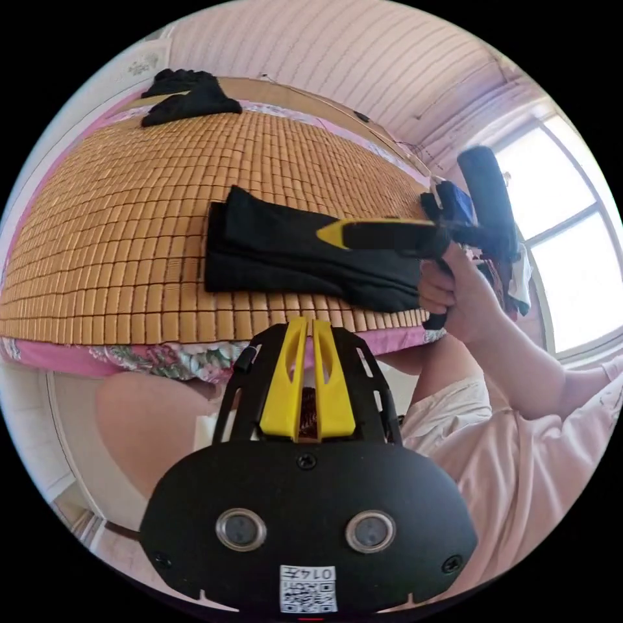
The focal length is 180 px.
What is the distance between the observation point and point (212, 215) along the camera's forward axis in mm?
283

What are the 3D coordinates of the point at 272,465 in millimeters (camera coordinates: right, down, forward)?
(-13, 45, 44)

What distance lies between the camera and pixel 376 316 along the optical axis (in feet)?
1.222

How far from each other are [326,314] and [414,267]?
0.842ft

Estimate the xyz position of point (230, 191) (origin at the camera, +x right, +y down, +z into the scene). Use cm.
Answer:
(-16.7, -25.5, 29.1)

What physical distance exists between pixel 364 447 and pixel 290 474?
25mm

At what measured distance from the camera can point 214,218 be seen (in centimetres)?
28.3

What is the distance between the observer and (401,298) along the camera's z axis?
0.383 metres

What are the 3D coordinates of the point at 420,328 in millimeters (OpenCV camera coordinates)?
(266, 23, 415)

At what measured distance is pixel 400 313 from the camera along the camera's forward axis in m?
0.388

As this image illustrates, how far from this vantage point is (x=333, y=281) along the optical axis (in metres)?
0.347

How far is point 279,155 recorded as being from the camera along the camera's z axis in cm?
34.2

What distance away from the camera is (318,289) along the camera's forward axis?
33.2 cm

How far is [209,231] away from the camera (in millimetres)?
275
